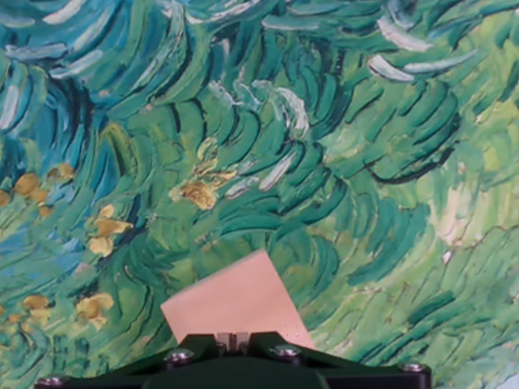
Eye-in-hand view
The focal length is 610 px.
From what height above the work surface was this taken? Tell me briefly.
The camera is at 37.3 cm.

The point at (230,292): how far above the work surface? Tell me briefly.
Its height is 5.8 cm.

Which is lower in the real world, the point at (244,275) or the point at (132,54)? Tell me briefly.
The point at (132,54) is lower.

